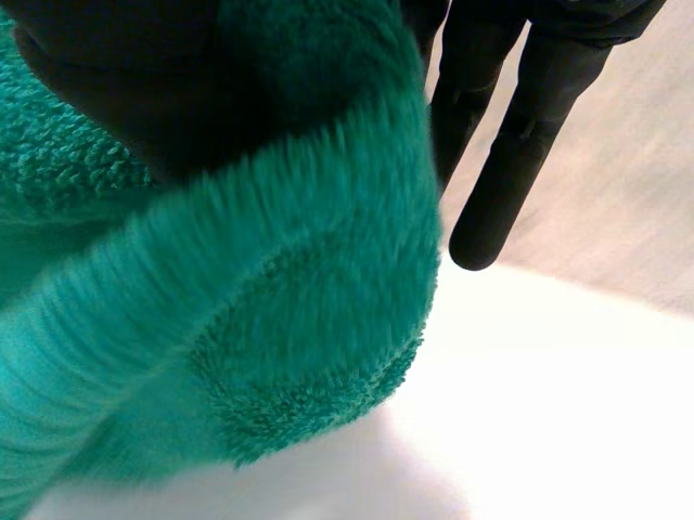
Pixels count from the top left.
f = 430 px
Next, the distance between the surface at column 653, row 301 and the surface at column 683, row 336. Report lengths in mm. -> 50 millimeters
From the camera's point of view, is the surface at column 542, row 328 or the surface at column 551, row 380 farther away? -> The surface at column 542, row 328
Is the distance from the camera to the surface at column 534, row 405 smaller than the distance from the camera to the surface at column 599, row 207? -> Yes
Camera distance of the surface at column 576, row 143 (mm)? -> 517 millimeters
